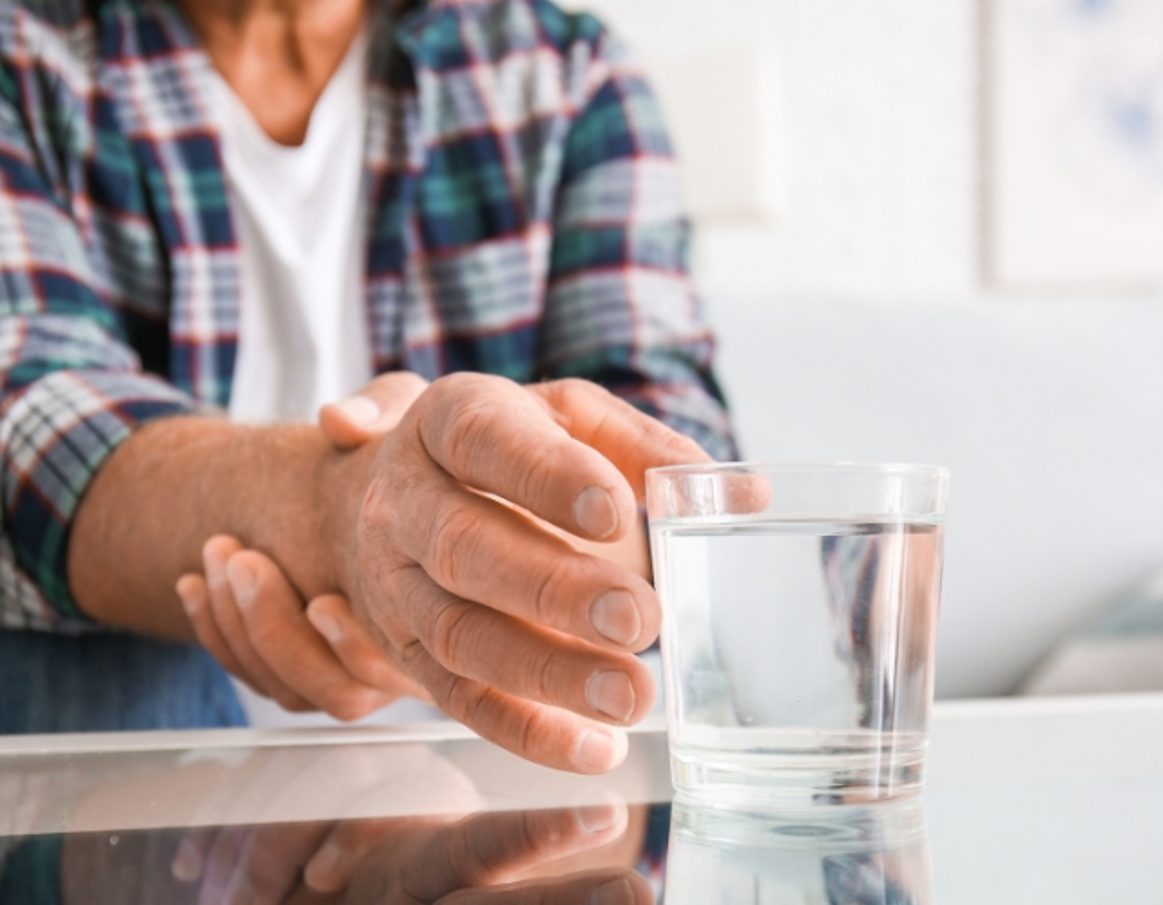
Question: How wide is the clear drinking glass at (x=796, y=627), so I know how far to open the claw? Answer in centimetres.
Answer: Roughly 9.3 cm

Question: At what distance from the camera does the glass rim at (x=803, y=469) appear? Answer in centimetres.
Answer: Roughly 50.5 cm

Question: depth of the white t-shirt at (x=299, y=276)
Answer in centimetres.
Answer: Roughly 116.3 cm

